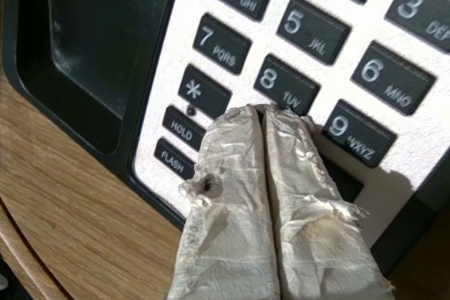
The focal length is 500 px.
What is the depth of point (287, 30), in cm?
11.1
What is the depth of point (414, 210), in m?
0.108
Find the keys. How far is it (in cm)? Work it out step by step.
Position in the image: (307, 27)
Opposite edges: (284, 15), (341, 47)
Span in the image = √((341 − 284)² + (47 − 15)²) = 65 px
True span ≈ 1.5 cm
Depth = focal length × true span ÷ span in the image = 500 × 1.5 ÷ 65 = 11.5 cm
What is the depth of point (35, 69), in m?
0.179
